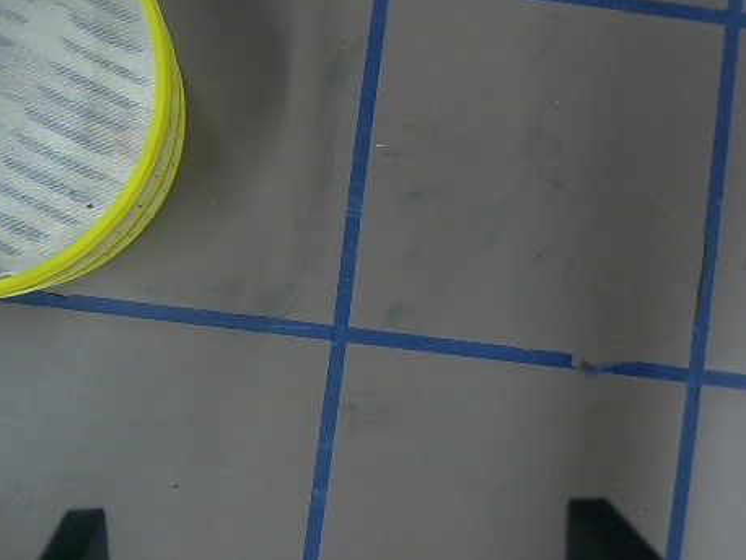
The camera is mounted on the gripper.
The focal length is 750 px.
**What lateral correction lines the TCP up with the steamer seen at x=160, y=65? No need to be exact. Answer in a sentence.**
Relative to the jaws, the side-to-side position of the steamer seen at x=160, y=65 is 7 cm to the left.

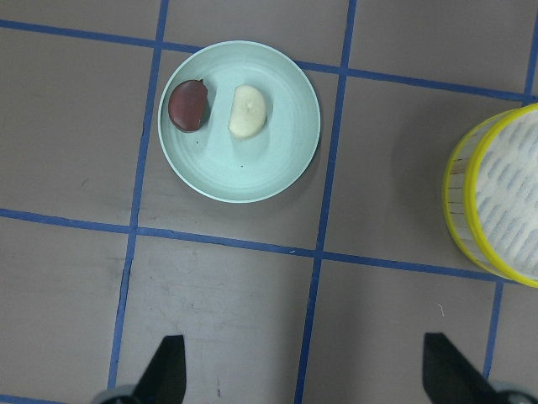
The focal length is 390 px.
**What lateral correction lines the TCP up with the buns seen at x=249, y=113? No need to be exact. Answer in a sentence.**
Relative to the jaws, the side-to-side position of the buns seen at x=249, y=113 is 4 cm to the left.

